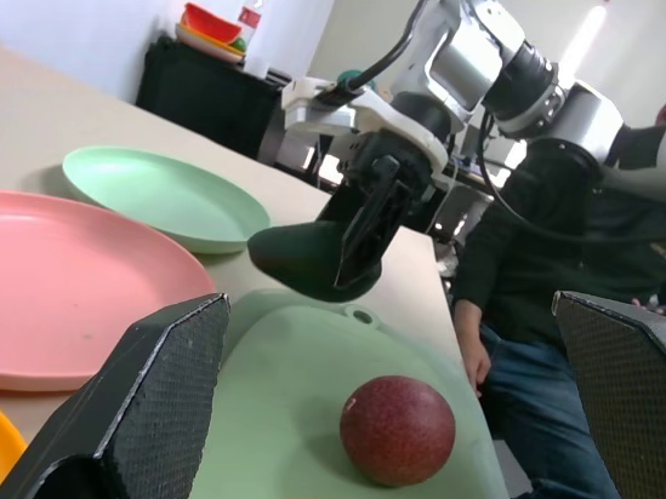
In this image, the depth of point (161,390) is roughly 3 inches.
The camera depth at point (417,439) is 10 inches.
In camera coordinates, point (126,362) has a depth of 3 inches.
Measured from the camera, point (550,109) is 14 inches away.
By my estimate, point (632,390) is 3 inches from the camera.
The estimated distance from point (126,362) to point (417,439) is 8 inches.
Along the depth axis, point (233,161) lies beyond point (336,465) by 20 inches.
